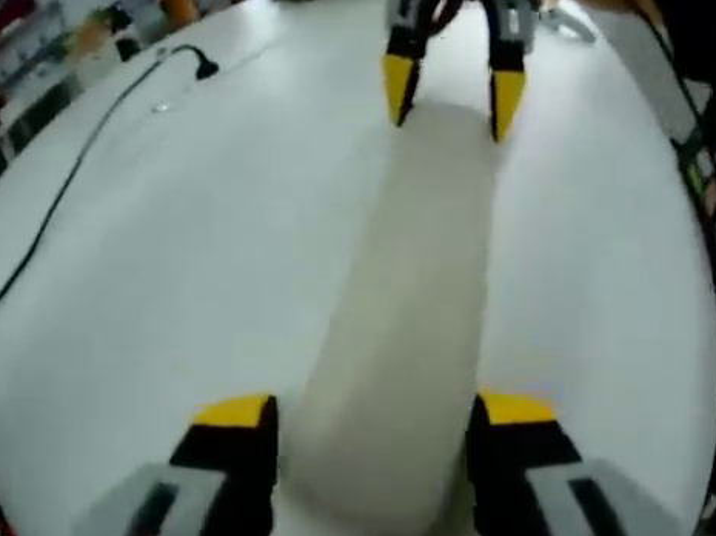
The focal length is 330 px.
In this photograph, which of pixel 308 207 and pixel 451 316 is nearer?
pixel 451 316

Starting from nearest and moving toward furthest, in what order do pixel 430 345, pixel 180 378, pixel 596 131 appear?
pixel 430 345, pixel 180 378, pixel 596 131

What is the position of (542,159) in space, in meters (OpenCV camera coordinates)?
(0.139, -0.081, 0.205)

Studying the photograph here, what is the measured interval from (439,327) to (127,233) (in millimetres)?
224

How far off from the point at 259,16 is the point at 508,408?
86.0 cm

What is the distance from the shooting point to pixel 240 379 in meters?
0.14

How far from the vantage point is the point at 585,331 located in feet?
0.43

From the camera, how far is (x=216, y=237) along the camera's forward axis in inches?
7.28

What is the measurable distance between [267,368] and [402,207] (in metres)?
0.10

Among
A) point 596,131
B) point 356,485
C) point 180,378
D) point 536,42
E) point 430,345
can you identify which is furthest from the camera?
point 536,42

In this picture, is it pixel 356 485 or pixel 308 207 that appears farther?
pixel 308 207

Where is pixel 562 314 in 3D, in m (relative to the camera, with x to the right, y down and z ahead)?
(0.103, 0.025, 0.139)

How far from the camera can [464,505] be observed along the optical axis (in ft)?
0.31

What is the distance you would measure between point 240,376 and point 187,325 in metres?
0.04

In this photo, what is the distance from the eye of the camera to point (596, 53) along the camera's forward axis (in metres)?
0.39

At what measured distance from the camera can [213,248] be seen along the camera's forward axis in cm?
18.0

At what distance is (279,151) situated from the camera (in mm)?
226

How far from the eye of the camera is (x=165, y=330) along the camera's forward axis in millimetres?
152

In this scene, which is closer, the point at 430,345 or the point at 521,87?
the point at 430,345

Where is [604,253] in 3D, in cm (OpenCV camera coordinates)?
(15.1, -0.8, 15.6)

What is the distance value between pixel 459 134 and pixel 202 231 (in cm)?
17.7

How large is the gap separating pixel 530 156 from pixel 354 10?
0.55 meters

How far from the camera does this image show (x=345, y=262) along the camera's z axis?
16.7 cm
